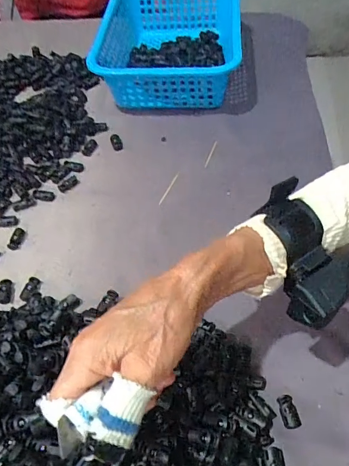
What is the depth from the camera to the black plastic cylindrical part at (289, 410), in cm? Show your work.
Edge pixels: (282, 395), (294, 429)
Actual span across the view ≈ 3.2 cm
Span in pixels = √((294 − 282)² + (429 − 395)²) = 36 px
Focal length ≈ 390 px
Depth = focal length × actual span / span in pixels = 390 × 3.2 / 36 = 34.7 cm
